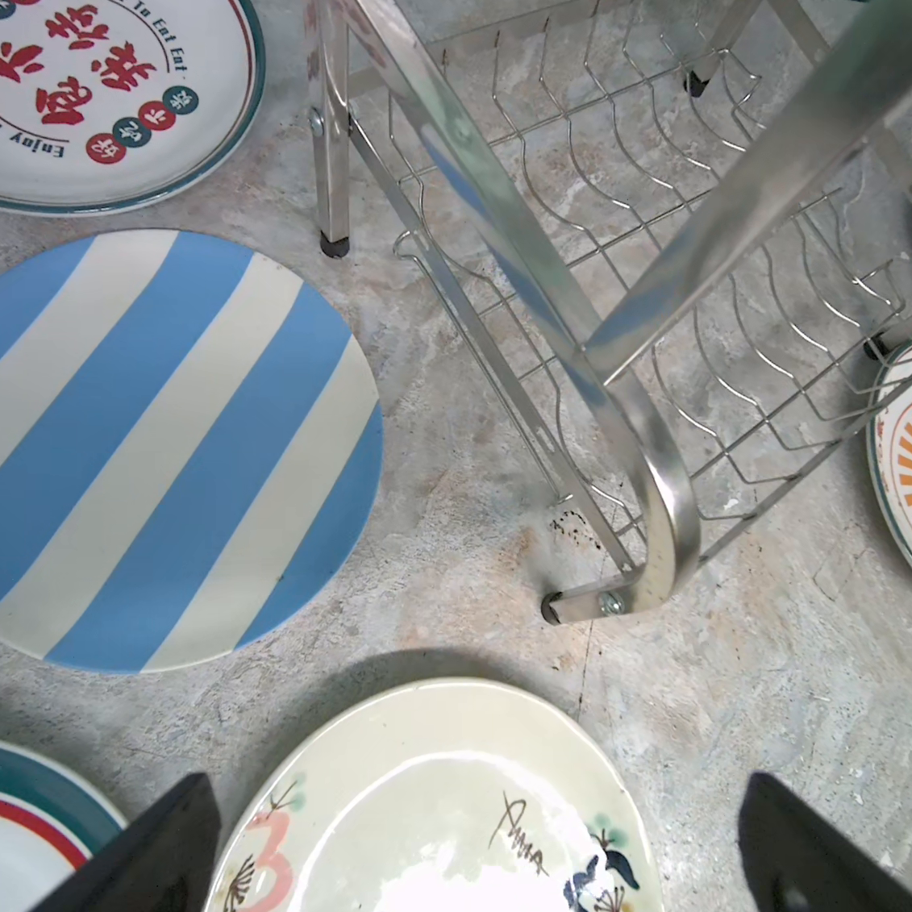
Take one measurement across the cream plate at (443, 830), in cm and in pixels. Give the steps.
Physical span ≈ 17.7 cm
Edges: (243, 817), (639, 817)
Apparent span = 639 − 243 = 396 px
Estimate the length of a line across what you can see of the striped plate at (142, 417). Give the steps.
Physical span ≈ 19.9 cm
Edges: (40, 255), (236, 646)
Apparent span = √((236 − 40)² + (646 − 255)²) = 437 px
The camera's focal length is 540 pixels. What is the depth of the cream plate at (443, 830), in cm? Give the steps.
Depth = focal length × physical span ÷ apparent span = 540 × 17.7 ÷ 396 = 24.1 cm
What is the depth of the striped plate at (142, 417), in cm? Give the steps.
Depth = focal length × physical span ÷ apparent span = 540 × 19.9 ÷ 437 = 24.6 cm
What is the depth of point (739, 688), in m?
0.31
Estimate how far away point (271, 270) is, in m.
0.29
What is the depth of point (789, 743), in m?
0.30
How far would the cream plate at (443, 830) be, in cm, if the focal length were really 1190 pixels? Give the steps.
Depth = focal length × physical span ÷ apparent span = 1190 × 17.7 ÷ 396 = 53.2 cm
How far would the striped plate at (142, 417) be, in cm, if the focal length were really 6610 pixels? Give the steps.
Depth = focal length × physical span ÷ apparent span = 6610 × 19.9 ÷ 437 = 301.0 cm
